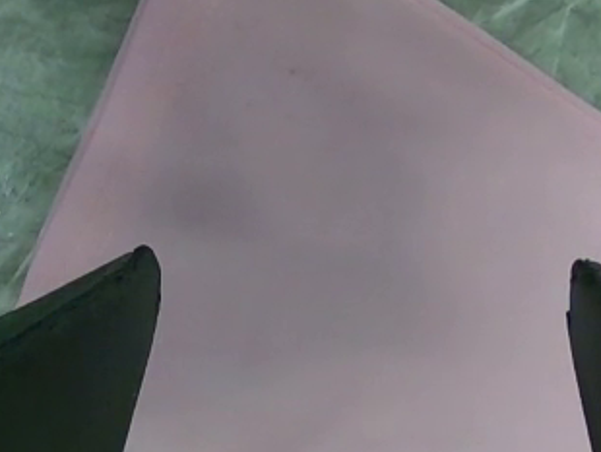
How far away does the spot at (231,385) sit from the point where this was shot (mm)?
It's 256 mm away.
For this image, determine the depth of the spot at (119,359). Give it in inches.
Estimated at 5.3 in.
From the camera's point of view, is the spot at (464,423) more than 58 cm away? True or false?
false
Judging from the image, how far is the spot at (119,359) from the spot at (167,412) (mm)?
Roughly 124 mm in a straight line.
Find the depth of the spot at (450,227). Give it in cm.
Estimated at 25.5 cm.
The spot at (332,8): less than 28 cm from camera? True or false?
true
